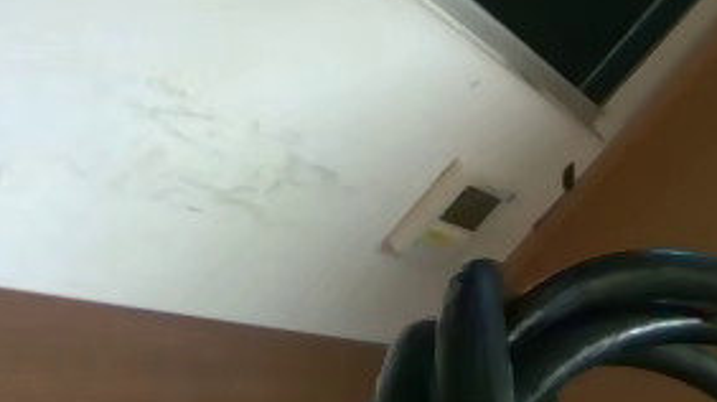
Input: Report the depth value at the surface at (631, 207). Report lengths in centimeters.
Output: It's 98.2 centimeters away.
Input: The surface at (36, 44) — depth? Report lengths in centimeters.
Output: The surface at (36, 44) sits about 54.8 centimeters away.
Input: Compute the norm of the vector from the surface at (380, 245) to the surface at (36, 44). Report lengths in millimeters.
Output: Roughly 444 millimeters.
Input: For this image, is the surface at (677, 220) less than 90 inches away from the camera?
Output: Yep
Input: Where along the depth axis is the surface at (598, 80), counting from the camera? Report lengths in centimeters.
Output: It's about 99.5 centimeters away.
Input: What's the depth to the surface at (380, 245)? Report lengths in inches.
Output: 35.4 inches.
